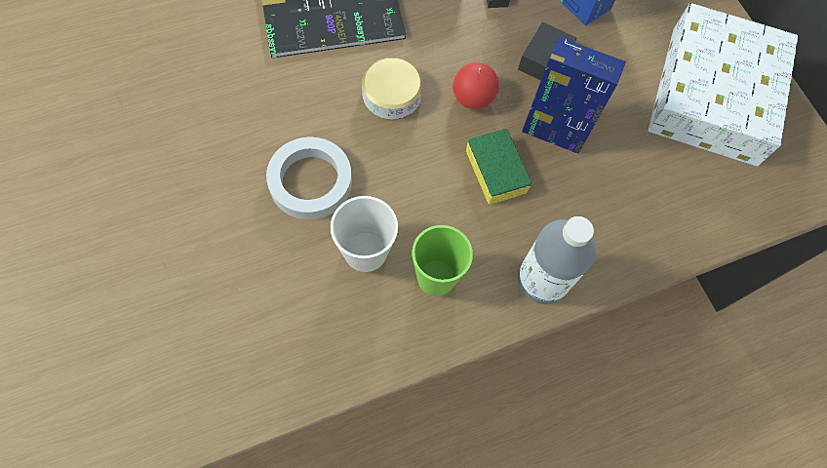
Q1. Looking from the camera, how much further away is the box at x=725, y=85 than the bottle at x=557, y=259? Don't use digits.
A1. one hundred eighty-three millimetres

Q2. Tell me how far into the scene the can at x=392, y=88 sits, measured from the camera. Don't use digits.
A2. nine hundred twenty-two millimetres

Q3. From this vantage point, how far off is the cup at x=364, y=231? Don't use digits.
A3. eight hundred sixty-nine millimetres

